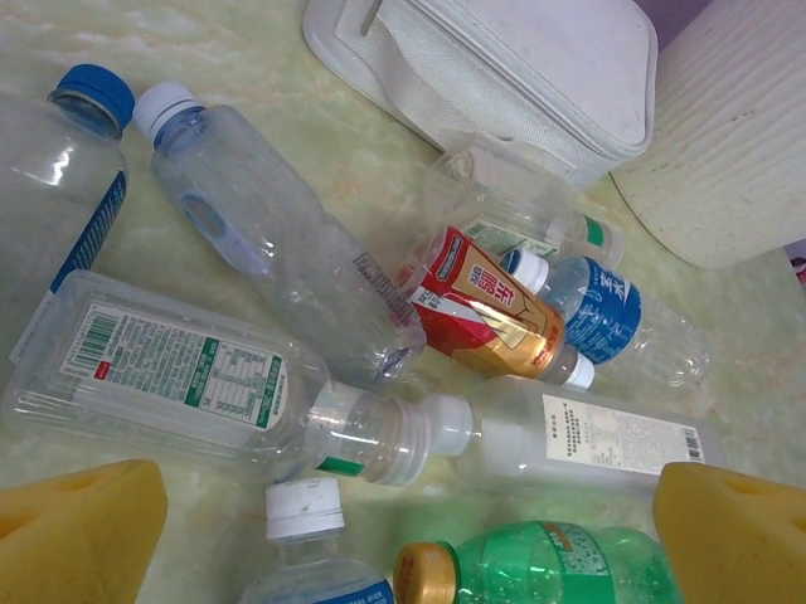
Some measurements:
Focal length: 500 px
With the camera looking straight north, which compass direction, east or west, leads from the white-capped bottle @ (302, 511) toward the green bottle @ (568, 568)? east
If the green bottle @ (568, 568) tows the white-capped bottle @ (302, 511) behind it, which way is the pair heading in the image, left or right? right
